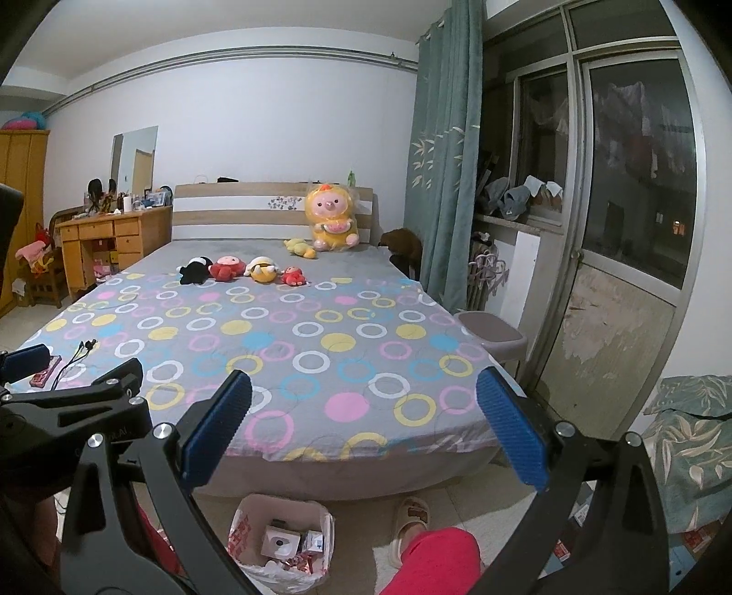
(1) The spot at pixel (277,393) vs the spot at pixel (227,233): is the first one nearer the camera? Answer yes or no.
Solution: Yes.
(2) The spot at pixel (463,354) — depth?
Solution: 2.8 feet.
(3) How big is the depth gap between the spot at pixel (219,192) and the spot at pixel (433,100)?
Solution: 1.1 feet.
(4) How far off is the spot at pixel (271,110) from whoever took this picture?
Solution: 6.3 feet.
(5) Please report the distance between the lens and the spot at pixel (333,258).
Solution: 6.2 feet.
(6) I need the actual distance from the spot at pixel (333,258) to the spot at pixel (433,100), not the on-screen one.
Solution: 4.6 feet.
